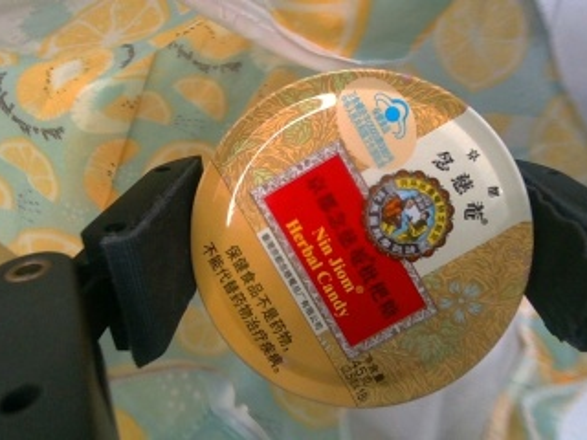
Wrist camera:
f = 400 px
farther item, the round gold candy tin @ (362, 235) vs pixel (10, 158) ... pixel (10, 158)
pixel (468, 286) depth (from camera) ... 7.1 cm
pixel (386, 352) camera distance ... 7.3 cm
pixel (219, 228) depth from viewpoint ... 7.5 cm
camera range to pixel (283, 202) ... 7.3 cm
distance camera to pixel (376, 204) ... 7.1 cm
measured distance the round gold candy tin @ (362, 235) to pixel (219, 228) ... 2.6 cm
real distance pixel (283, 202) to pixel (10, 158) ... 20.9 cm
